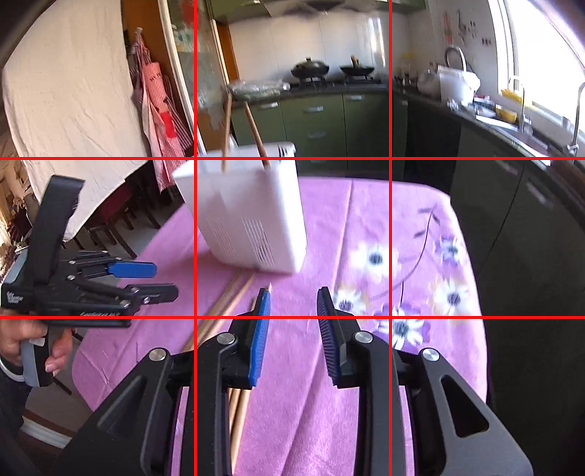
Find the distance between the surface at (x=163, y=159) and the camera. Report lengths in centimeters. It's roughly 108.3 cm from the lens.
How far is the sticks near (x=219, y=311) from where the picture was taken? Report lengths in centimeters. Approximately 27.8 cm.
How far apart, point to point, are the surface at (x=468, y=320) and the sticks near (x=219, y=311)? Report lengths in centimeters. About 32.1 cm.
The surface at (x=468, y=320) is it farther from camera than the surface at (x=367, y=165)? No
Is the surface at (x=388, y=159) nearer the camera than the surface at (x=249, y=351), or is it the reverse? Going with the surface at (x=249, y=351).
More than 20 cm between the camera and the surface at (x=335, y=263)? Yes
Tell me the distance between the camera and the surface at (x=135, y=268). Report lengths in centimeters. Estimated at 20.9 cm.
